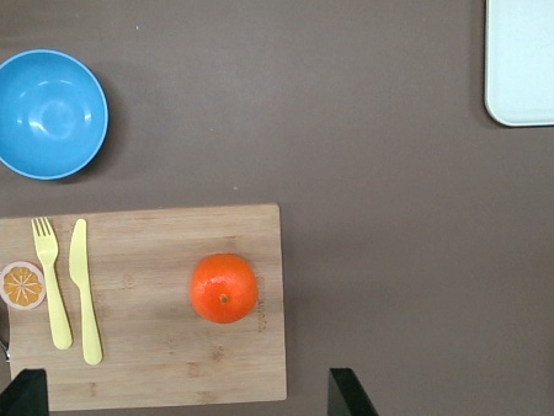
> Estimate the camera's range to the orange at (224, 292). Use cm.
49.5 cm.
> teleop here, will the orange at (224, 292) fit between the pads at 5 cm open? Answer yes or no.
No.
